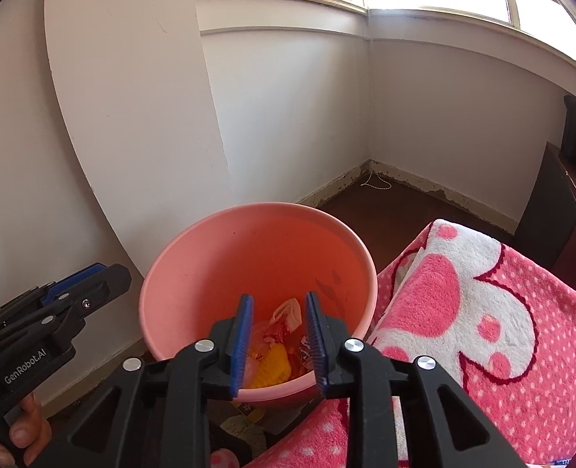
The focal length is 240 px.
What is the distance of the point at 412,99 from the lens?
97.0 cm

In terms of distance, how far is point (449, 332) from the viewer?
174mm

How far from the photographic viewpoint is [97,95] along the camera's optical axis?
0.821 feet

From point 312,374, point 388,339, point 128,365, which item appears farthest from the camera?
point 388,339

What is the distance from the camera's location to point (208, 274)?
30.3 cm

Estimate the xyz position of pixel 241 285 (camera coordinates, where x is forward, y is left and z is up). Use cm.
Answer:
(34.2, 6.7, -7.4)

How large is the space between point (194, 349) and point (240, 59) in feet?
2.619

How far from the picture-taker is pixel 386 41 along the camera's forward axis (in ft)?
2.805

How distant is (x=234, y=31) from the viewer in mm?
537

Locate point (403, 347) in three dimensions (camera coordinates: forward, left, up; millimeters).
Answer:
(167, -94, -91)

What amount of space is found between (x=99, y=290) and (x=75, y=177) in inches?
17.18

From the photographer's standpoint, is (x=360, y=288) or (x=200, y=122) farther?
(x=200, y=122)

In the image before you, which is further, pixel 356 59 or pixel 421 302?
pixel 356 59

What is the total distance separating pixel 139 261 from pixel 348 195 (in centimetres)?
106.3

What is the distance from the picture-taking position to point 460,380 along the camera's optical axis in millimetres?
137

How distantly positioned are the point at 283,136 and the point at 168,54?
2.010ft

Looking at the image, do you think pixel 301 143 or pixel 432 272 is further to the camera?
pixel 301 143

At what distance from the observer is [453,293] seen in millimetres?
199

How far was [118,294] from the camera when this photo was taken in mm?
119

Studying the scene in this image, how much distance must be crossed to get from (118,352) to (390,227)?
3.905ft

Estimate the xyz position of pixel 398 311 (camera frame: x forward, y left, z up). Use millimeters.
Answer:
(198, -101, -70)

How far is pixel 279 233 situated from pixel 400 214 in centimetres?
97.0

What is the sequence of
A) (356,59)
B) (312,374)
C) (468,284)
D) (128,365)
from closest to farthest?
(128,365) < (312,374) < (468,284) < (356,59)
